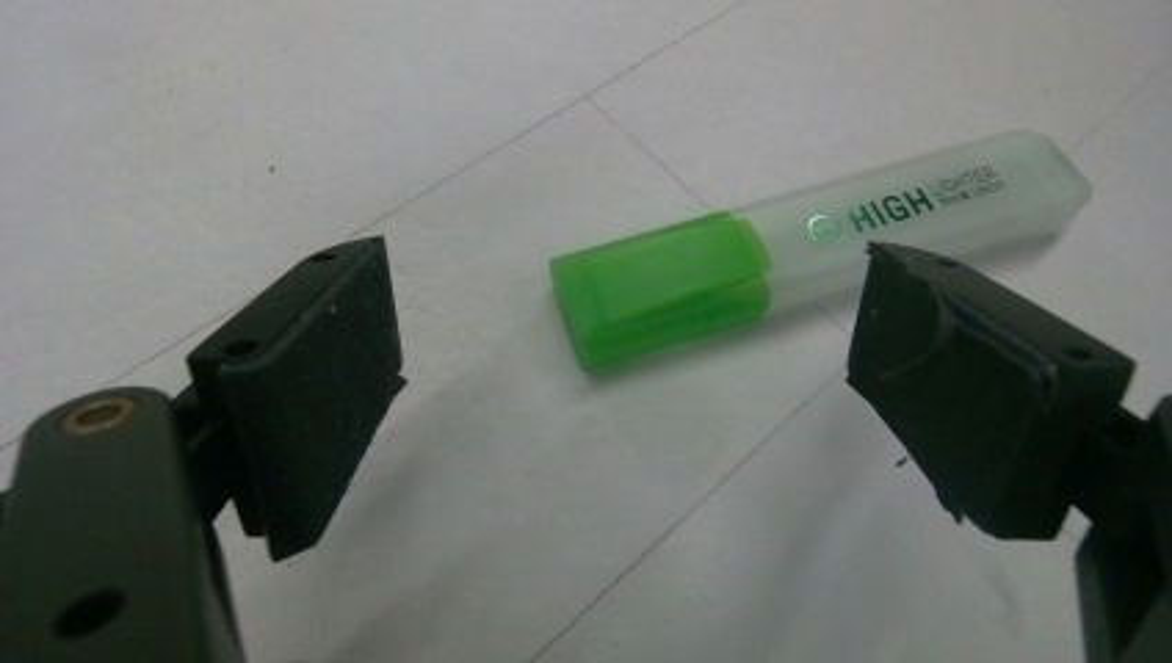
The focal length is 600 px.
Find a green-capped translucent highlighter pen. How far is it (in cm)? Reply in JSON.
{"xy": [689, 280], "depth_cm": 11.9}
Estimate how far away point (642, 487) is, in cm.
11.6
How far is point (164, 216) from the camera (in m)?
0.140
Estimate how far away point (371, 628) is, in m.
0.106
